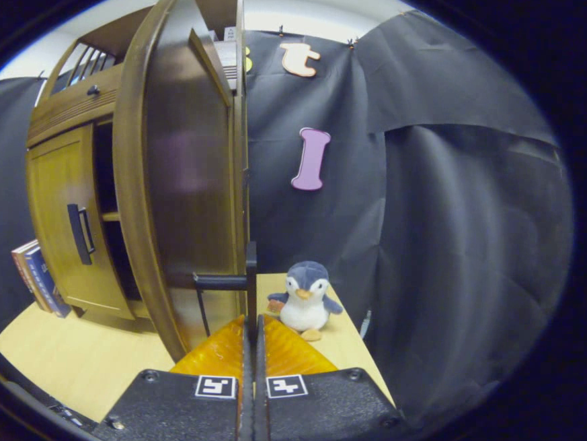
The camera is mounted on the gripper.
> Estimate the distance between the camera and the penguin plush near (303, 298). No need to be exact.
46 cm.
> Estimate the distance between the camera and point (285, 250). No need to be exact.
96 cm.
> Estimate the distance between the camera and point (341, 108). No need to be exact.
86 cm.
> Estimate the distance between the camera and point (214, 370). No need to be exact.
6 cm.
